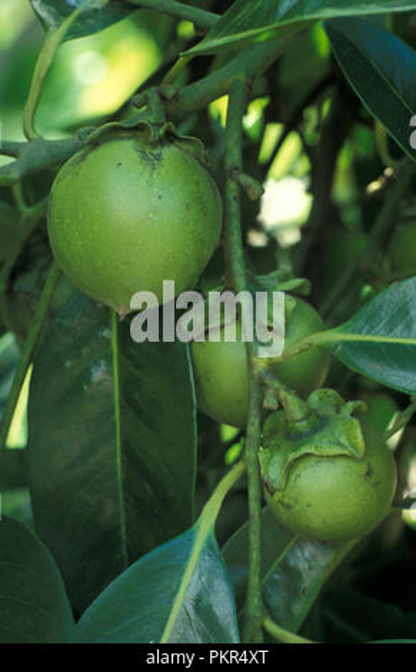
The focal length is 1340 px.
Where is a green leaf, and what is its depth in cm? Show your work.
Location: (107, 445)
Endpoints: (82, 608), (107, 310)
Size in the image = √((107 - 82)² + (608 - 310)²) = 299 px
Real size ≈ 15.4 cm
Distance = focal length · real size / size in the image = 1340 · 15.4 / 299 = 69.0 cm
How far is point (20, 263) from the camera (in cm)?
80.9
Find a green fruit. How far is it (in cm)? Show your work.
Location: (133, 219)
Endpoints: (52, 246), (218, 192)
Size in the image = √((218 - 52)² + (246 - 192)²) = 175 px
Real size ≈ 7.9 cm
Distance = focal length · real size / size in the image = 1340 · 7.9 / 175 = 60.5 cm
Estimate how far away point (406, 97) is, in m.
0.695
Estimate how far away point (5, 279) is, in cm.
80.7
